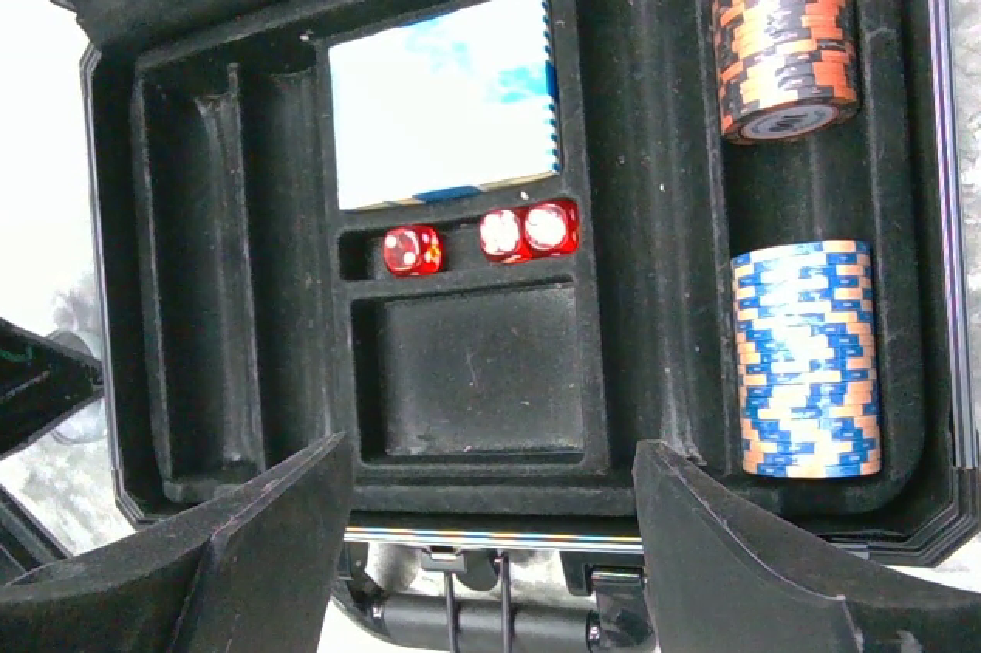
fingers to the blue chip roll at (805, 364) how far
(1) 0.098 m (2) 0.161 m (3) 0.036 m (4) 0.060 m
1
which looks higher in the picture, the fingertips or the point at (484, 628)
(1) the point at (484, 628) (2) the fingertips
2
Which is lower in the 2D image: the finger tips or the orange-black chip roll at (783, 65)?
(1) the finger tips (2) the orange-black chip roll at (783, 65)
1
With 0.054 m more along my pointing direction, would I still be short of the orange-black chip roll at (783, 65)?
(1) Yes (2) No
1
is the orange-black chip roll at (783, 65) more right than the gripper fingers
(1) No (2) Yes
2
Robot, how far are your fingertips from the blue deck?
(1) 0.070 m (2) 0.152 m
2
